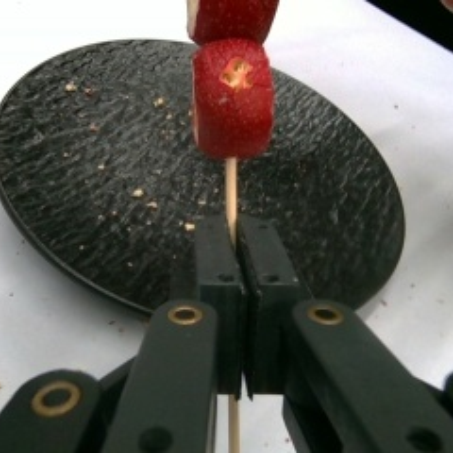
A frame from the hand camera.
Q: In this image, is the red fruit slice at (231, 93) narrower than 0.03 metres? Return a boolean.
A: true
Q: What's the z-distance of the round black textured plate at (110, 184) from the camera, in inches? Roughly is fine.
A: The round black textured plate at (110, 184) sits about 8 inches away.
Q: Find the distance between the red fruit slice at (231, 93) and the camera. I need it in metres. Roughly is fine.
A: Somewhere near 0.09 metres.
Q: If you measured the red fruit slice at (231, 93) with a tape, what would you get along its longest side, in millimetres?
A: Maybe 26 millimetres.
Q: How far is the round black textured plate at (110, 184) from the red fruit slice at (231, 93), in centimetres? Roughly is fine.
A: About 11 centimetres, straight-line.
